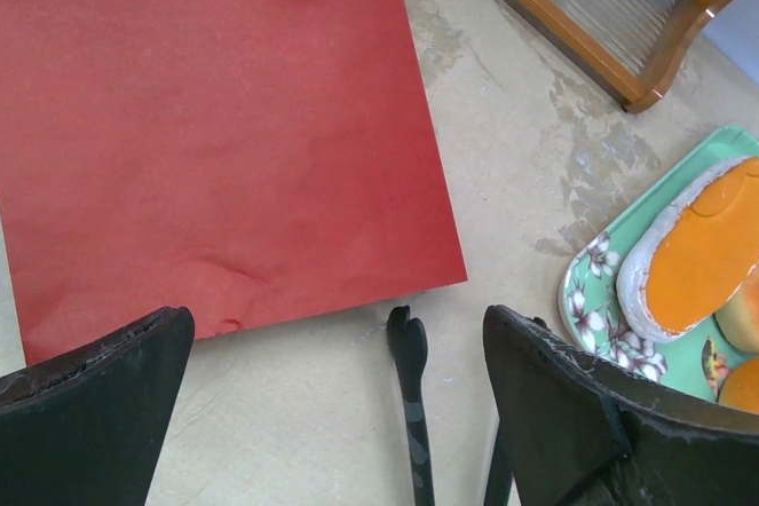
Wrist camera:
Q1. For alignment with the tray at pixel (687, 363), what lateral step should the arm take? Round it. Don't use digits.
A1. Twenty-seven centimetres to the right

Q2. How far does the hand need to go straight ahead to be even with the tray? Round it. Don't use digits.
A2. Ten centimetres

Q3. Forward gap along the tool axis between gripper tips and the red paper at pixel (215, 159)? Round it. Don't use digits.
A3. Thirteen centimetres

Q4. Work out how far left or right the red paper is from the claw. Round it. Don't use digits.
A4. Seven centimetres to the left

